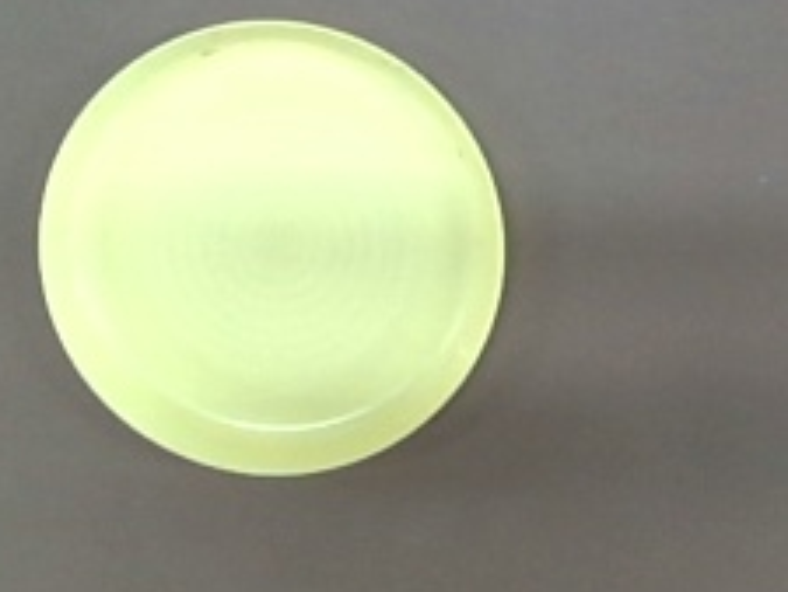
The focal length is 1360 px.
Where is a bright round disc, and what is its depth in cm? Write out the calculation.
Location: (267, 222)
Endpoints: (40, 248), (502, 248)
Apparent size = 502 − 40 = 462 px
Real size ≈ 18.6 cm
Depth = focal length × real size ÷ apparent size = 1360 × 18.6 ÷ 462 = 54.8 cm
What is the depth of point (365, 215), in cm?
55.3
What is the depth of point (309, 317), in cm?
55.9
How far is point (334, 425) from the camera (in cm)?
56.1
